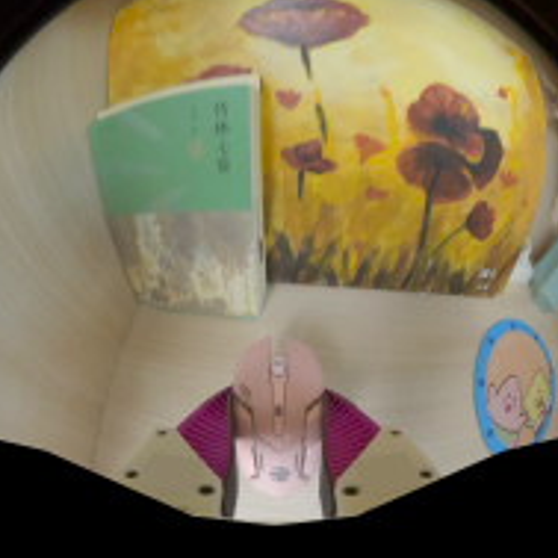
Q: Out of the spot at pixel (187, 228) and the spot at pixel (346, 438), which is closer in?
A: The spot at pixel (346, 438).
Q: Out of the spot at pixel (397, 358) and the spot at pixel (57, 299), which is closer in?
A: The spot at pixel (57, 299).
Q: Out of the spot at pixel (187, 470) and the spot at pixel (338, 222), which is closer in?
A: The spot at pixel (187, 470).
